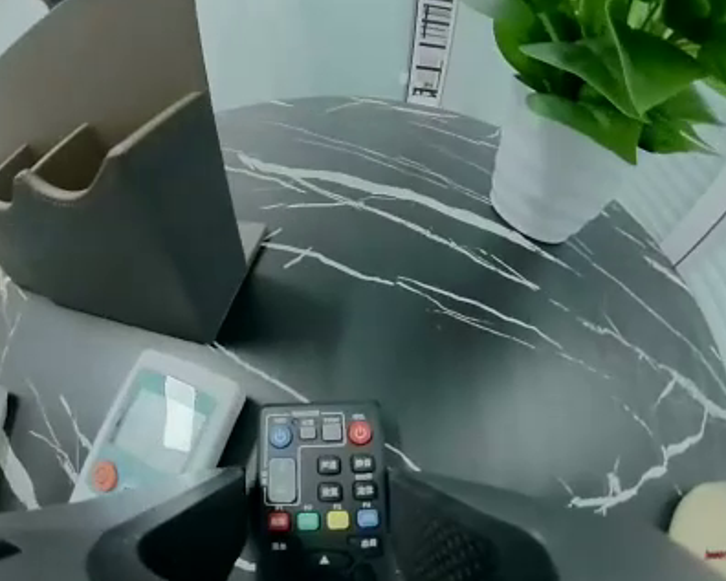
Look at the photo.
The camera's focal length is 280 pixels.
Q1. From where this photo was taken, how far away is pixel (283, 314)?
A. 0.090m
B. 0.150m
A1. B.

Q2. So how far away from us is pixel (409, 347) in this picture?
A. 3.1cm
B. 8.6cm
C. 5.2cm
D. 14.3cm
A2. D.

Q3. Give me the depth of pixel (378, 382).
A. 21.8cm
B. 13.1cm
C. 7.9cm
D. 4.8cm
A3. B.

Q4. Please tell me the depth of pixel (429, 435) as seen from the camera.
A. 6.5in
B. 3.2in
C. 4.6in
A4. C.

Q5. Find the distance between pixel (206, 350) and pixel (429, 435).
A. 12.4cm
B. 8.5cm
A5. A.

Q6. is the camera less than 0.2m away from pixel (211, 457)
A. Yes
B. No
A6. A.

